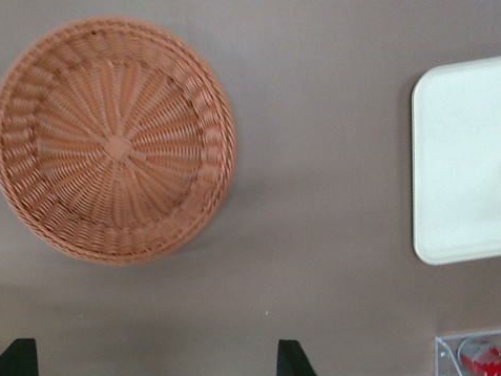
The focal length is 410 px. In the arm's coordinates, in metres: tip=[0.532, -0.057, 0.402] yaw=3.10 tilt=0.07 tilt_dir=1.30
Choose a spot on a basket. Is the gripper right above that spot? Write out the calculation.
Basket: pixel (115, 139)
Spot straight below the gripper: (184, 187)
Offset right in the image: about -0.089 m
Offset up in the image: about 0.063 m
Image right, in the arm's axes = (cos(yaw), sin(yaw)) = (cos(3.10), sin(3.10)) = (-0.999, 0.042)
Image up, in the arm's axes = (-sin(yaw), cos(yaw)) = (-0.042, -0.999)
Move = offset right * image right + offset up * image up = -0.089 * (-0.999, 0.042) + 0.063 * (-0.042, -0.999) = (0.086, -0.067) m
New position = tip + move = (0.532, -0.057) + (0.086, -0.067) = (0.618, -0.124) m
Length of the move = sqrt(0.086^2 + (-0.067)^2) = 0.109 m
Lined up (within 0.02 m)? 0.109 >= 0.02, so no
